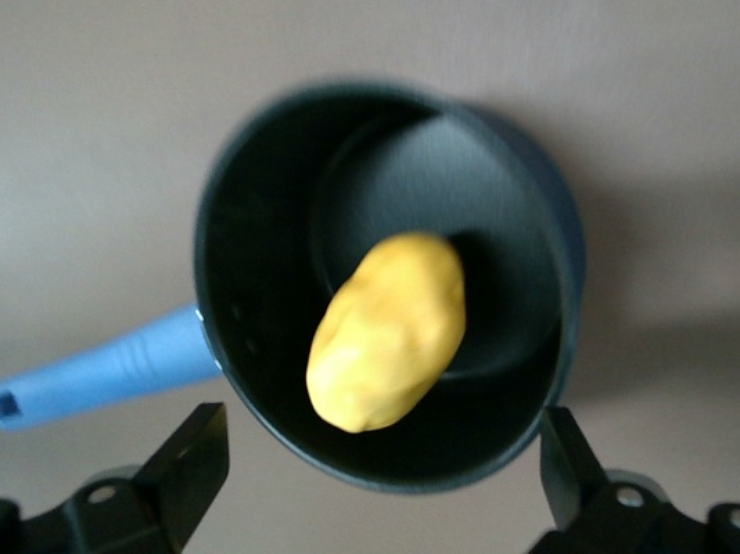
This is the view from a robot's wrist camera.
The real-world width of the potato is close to 5.6 cm.
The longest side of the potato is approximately 8.9 cm.
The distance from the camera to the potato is 21.2 cm.
